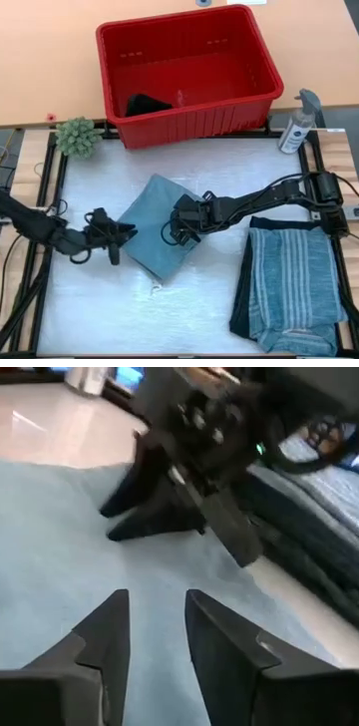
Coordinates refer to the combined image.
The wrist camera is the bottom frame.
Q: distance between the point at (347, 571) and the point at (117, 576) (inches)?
Close to 11.4in.
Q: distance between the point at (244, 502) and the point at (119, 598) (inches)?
Close to 14.1in.
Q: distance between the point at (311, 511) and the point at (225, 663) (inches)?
Close to 13.9in.
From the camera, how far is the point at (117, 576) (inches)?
Approximately 9.7in.
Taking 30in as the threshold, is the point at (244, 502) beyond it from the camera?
No.
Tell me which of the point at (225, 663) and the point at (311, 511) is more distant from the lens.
The farther one is the point at (311, 511).
